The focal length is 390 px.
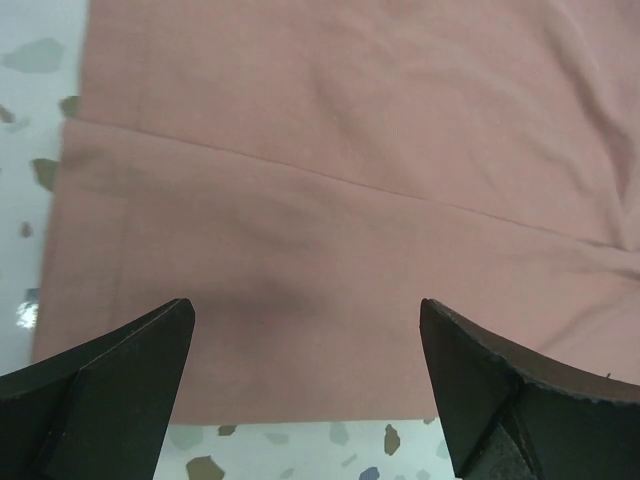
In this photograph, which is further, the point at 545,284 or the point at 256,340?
the point at 545,284

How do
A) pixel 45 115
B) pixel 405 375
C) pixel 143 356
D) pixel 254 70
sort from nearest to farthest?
1. pixel 143 356
2. pixel 45 115
3. pixel 254 70
4. pixel 405 375

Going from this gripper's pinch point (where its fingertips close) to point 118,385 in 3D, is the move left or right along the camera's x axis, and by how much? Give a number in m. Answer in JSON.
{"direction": "left", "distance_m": 0.042}

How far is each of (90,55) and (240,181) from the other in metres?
0.086

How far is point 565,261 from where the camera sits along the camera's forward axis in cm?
27.7

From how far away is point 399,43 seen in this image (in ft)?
0.747

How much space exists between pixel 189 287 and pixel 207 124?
81 mm

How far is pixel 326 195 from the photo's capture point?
215 millimetres

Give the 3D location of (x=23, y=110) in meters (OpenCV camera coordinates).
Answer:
(-0.131, -0.057, 0.166)

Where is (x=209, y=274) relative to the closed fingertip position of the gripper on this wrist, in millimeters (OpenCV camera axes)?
(-50, -9, 47)

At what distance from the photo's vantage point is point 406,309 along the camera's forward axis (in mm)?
234

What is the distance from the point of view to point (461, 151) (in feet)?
0.803

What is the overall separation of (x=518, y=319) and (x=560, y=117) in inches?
5.73

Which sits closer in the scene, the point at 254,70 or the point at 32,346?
the point at 32,346

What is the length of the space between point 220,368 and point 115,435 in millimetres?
108

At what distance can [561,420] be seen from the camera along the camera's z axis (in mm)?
61

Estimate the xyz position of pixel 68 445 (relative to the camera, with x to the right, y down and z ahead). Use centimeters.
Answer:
(-5.0, 3.9, 7.5)

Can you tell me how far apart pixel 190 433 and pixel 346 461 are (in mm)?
91

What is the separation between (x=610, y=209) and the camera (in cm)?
29.2

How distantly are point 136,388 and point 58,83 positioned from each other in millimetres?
145

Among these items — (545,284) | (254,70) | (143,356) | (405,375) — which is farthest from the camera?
(545,284)

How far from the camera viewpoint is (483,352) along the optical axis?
91 mm

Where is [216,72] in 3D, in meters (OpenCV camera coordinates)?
(-0.055, -0.085, 0.193)

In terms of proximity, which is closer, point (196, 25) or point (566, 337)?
point (196, 25)

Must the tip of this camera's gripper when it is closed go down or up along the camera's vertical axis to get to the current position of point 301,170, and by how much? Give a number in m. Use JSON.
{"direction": "up", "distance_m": 0.063}

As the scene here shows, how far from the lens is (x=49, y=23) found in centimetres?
16.8

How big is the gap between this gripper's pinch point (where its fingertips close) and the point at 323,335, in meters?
0.074
